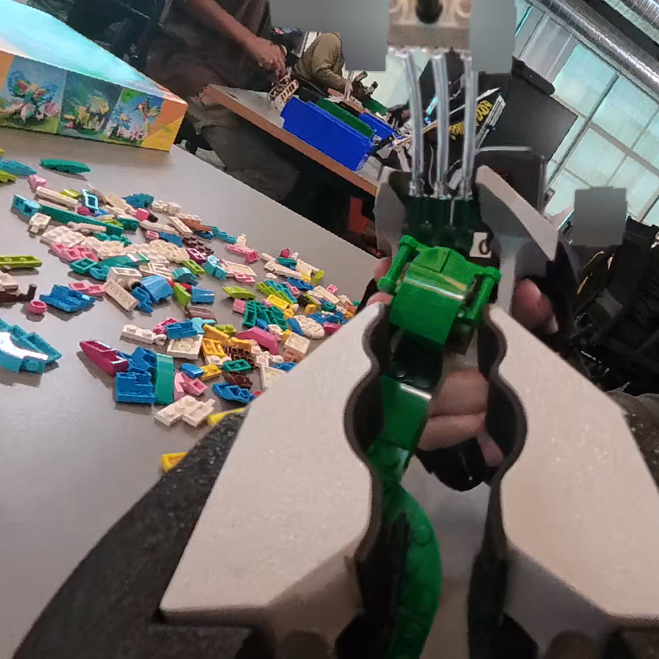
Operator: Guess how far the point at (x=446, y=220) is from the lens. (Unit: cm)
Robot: 15.9
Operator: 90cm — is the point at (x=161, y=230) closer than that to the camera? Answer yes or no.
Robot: yes
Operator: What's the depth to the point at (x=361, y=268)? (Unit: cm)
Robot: 66.1
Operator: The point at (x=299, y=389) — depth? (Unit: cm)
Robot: 10.3
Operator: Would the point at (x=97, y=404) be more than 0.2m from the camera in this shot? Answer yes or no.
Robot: yes
